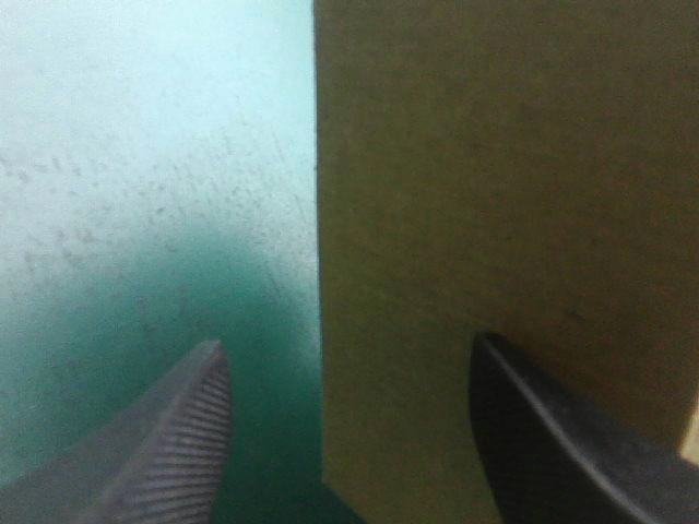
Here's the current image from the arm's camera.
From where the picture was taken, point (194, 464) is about 9.5 centimeters away.
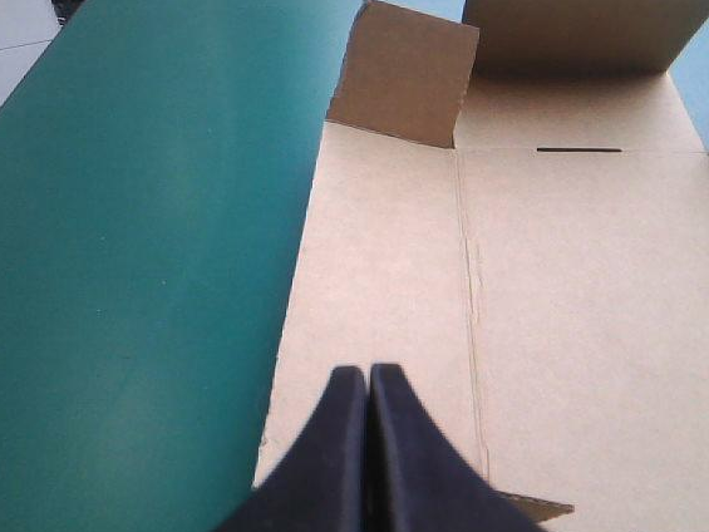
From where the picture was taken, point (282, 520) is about 7.1 centimeters away.
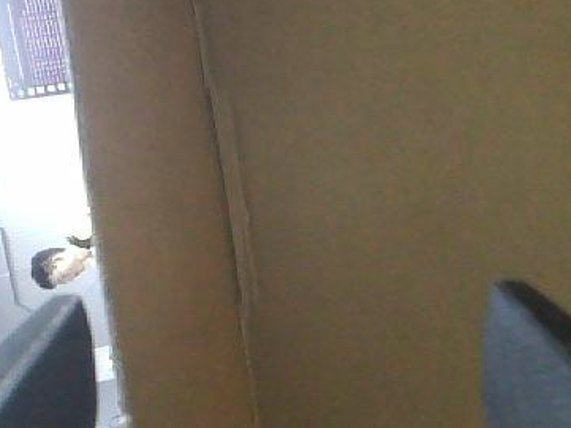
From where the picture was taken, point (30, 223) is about 346.1 centimeters away.
